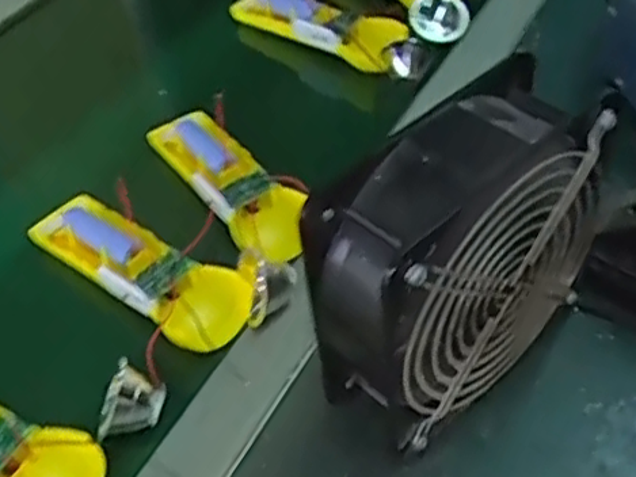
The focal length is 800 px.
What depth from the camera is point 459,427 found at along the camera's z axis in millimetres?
395

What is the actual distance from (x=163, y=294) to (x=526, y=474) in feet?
0.69

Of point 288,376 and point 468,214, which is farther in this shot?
point 288,376

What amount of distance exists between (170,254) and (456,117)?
8.13 inches

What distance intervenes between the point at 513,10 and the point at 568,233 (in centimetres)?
21.6

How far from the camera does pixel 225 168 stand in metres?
0.49

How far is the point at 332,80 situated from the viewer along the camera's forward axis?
0.57 m

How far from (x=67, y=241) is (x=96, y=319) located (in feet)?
0.27

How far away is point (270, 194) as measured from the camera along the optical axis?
0.48m

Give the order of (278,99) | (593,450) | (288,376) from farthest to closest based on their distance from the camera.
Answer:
(278,99)
(288,376)
(593,450)

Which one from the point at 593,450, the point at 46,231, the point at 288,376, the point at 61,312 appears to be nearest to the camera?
the point at 593,450

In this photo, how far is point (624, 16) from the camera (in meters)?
0.42

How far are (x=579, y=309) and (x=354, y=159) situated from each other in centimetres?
23.3

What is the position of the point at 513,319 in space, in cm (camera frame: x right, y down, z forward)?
(9.1, 3.8, 36.8)

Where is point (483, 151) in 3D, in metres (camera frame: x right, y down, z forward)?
(0.064, -0.034, 0.306)

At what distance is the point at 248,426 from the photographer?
0.39 meters

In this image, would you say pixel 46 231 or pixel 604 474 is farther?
pixel 46 231

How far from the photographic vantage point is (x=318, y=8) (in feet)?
1.81

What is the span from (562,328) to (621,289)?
0.125 feet

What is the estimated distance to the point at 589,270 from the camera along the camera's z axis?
43.0 cm

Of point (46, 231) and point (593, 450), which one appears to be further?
point (46, 231)

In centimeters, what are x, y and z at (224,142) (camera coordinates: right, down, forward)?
(-5.9, -6.0, 50.7)

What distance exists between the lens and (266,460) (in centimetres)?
38.7
